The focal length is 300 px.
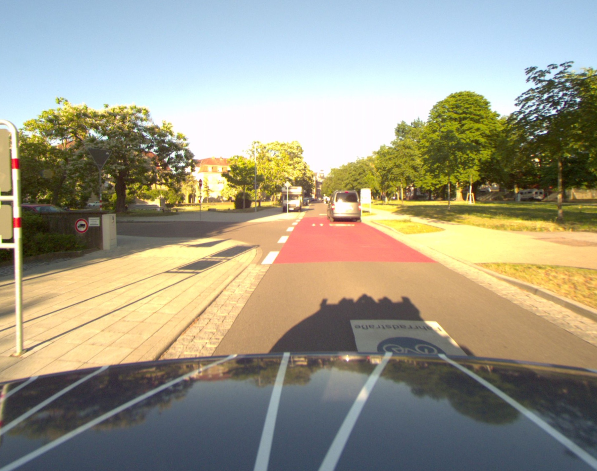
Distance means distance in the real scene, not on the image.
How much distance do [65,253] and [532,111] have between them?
55.1 feet

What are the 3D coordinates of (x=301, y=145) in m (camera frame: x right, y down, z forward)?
(0.46, -22.00, 71.39)

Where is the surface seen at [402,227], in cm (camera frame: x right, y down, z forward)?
(506, -47, 1511)

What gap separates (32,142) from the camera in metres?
29.6

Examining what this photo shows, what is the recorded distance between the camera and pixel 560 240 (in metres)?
9.83

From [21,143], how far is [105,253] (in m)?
39.8

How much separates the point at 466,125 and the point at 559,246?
47.6 m

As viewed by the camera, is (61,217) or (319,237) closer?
(61,217)

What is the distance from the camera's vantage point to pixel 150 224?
64.7 feet

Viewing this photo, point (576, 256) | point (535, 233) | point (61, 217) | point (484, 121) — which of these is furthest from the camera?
point (484, 121)

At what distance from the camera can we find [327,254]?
338 inches

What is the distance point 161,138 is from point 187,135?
319cm

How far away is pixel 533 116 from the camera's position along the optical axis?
1168 centimetres

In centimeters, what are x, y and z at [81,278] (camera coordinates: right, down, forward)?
(-448, 87, 614)

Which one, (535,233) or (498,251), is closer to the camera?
(498,251)

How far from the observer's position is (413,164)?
29670 millimetres

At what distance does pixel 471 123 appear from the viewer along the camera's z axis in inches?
1903

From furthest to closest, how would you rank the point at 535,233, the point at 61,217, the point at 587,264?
1. the point at 535,233
2. the point at 61,217
3. the point at 587,264

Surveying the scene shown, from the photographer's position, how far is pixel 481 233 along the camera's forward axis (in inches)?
479

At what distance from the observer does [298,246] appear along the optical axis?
32.8ft

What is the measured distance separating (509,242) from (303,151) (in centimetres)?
6384

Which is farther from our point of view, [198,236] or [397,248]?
[198,236]

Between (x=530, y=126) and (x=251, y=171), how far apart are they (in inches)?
961
